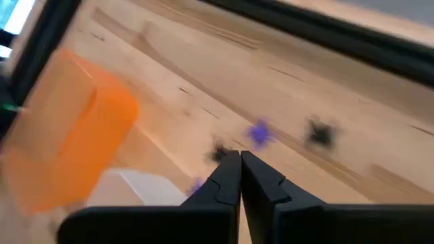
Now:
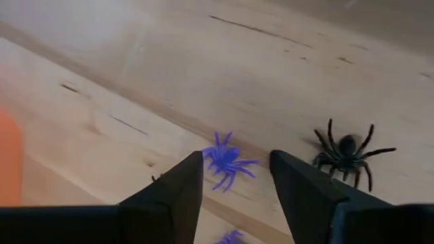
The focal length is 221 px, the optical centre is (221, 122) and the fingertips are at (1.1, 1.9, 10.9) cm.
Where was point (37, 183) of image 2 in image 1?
[132, 145]
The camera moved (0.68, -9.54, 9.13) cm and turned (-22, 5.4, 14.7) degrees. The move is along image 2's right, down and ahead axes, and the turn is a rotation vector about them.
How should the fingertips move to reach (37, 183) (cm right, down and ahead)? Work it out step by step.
Same point in image 1: (132, 145)
Lens distortion: small
Corrected for the turn = (132, 145) rotated by (22, -5.4, -14.7) degrees = (103, 85)
Disparity in y = 85 − 183 = -98 px
Pixels from centre = 85 − 122 = -37 px
Depth = (focal length × move down − pixels from centre × move ahead) / disparity = (221 × (-9.54) − (-37) × 9.13) / (-98) = (-2108.34 − (-337.81)) / (-98) = -1770.53 / (-98) = 18.1 cm
Right of the camera ≈ -15.3 cm
Down from the camera ≈ 5.1 cm
Offset = (right, down, depth) − fingertips = (-15.3, 5.1, 18.1) − (1.1, 1.9, 10.9) = (-16.4, 3.2, 7.2) cm
Between the fingers? no
